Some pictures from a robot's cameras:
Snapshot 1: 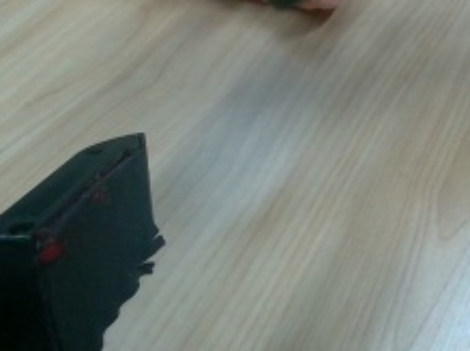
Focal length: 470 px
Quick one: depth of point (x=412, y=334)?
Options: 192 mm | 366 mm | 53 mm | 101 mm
192 mm
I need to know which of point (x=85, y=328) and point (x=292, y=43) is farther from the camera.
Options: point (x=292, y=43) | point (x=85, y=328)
point (x=292, y=43)
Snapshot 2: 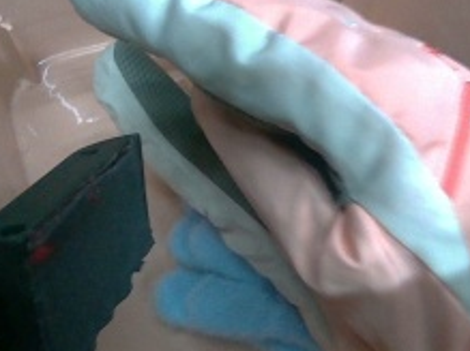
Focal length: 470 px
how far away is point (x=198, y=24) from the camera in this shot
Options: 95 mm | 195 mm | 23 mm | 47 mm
95 mm
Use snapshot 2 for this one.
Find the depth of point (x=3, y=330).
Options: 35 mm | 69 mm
69 mm
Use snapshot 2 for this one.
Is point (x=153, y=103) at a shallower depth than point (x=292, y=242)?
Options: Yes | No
No
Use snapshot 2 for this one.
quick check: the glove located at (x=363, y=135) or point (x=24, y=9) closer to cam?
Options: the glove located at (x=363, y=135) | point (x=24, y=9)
the glove located at (x=363, y=135)
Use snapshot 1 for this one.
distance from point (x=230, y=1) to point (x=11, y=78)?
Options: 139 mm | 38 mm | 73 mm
139 mm
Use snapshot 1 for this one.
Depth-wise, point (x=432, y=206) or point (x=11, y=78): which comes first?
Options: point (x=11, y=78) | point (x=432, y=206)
point (x=432, y=206)
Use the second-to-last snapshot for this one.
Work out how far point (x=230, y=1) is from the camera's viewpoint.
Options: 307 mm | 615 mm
307 mm
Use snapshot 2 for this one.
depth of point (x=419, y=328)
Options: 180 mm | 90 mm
90 mm
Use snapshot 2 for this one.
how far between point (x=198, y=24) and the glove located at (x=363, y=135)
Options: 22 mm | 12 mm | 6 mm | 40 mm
40 mm
